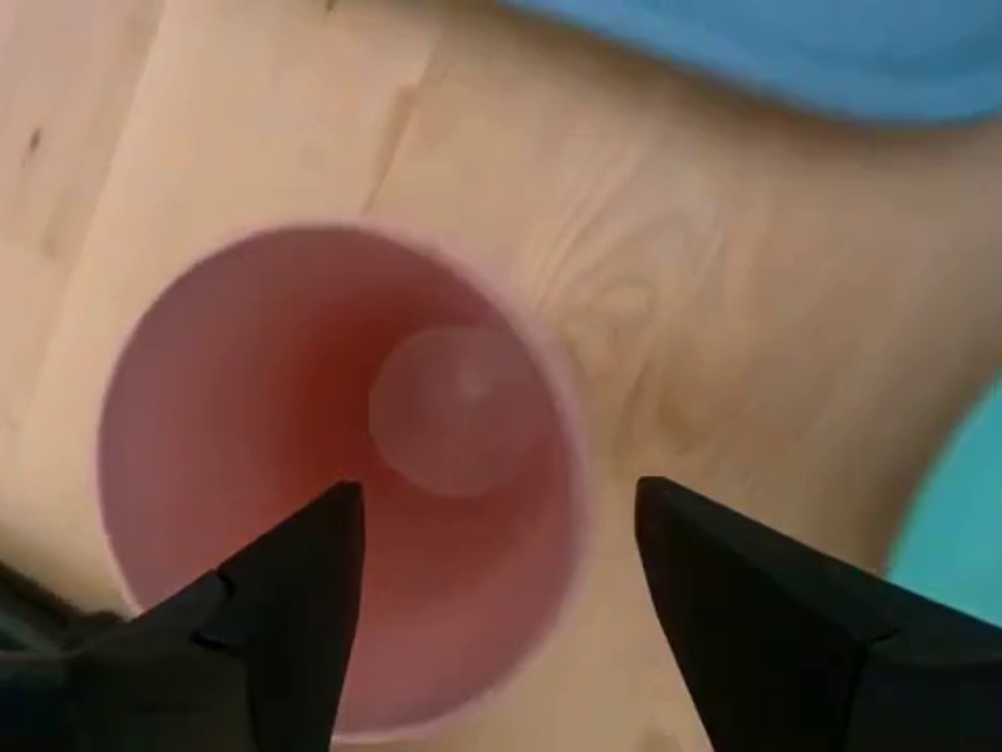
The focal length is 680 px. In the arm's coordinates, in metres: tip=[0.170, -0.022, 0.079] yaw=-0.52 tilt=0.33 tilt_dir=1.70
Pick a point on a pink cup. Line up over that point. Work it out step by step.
Pink cup: pixel (330, 389)
Where the gripper would land: (530, 425)
Gap right in the image ≈ -0.051 m
Gap up in the image ≈ 0.012 m
Image right, in the arm's axes = (cos(yaw), sin(yaw)) = (cos(-0.52), sin(-0.52)) = (0.868, -0.497)
Image up, in the arm's axes = (-sin(yaw), cos(yaw)) = (0.497, 0.868)
Move = gap right · image right + gap up · image up = -0.051 · (0.868, -0.497) + 0.012 · (0.497, 0.868) = (-0.038, 0.036) m
Goal = tip + move = (0.170, -0.022) + (-0.038, 0.036) = (0.132, 0.014) m
Length of the move = √((-0.038)² + 0.036²) = 0.052 m
Lined up before the move (within 0.02 m)? 0.052 ≥ 0.02, so no
